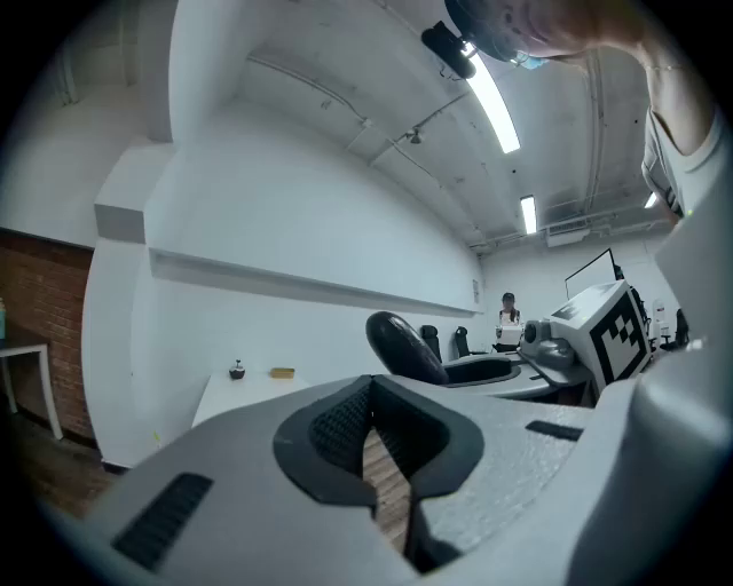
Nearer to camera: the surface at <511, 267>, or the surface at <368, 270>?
The surface at <368, 270>
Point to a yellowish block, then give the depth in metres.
<283, 372>, 1.12 m
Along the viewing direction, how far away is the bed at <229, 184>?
The camera can't see the bed from here.
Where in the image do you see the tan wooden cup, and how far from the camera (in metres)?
I don't see the tan wooden cup anywhere in the frame.
